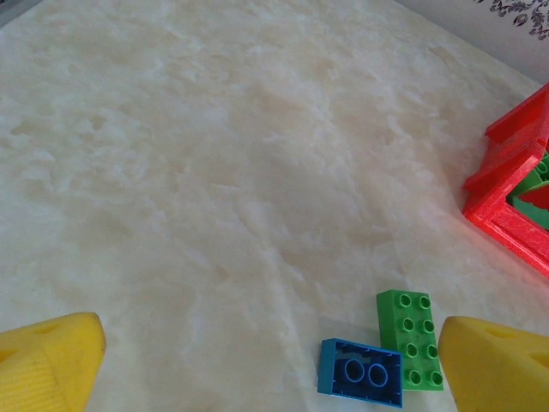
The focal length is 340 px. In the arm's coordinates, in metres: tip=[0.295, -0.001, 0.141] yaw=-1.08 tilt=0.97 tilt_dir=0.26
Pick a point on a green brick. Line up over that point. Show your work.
Green brick: pixel (407, 326)
Where the gripper would land: (204, 358)
Gap right in the picture ≈ 0.132 m
Gap up in the picture ≈ 0.021 m
Picture right, in the arm's axes = (cos(yaw), sin(yaw)) = (cos(-1.08), sin(-1.08)) = (0.471, -0.882)
Picture up, in the arm's axes = (-sin(yaw), cos(yaw)) = (0.882, 0.471)
Move = gap right × picture right + gap up × picture up = 0.132 × (0.471, -0.882) + 0.021 × (0.882, 0.471) = (0.081, -0.107) m
New position = tip + move = (0.295, -0.001) + (0.081, -0.107) = (0.376, -0.108) m
Distance to move = √(0.081² + (-0.107)²) = 0.134 m
Lined up to begin with (within 0.02 m)? 0.134 ≥ 0.02, so no
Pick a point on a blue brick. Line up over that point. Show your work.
Blue brick: pixel (355, 371)
Where the gripper would land: (204, 358)
Gap right in the picture ≈ 0.091 m
Gap up in the picture ≈ -0.006 m
Picture right, in the arm's axes = (cos(yaw), sin(yaw)) = (cos(-1.08), sin(-1.08)) = (0.471, -0.882)
Picture up, in the arm's axes = (-sin(yaw), cos(yaw)) = (0.882, 0.471)
Move = gap right × picture right + gap up × picture up = 0.091 × (0.471, -0.882) + (-0.006) × (0.882, 0.471) = (0.038, -0.083) m
New position = tip + move = (0.295, -0.001) + (0.038, -0.083) = (0.333, -0.084) m
Distance to move = √(0.038² + (-0.083)²) = 0.091 m
Lined up to begin with (within 0.02 m)? 0.091 ≥ 0.02, so no
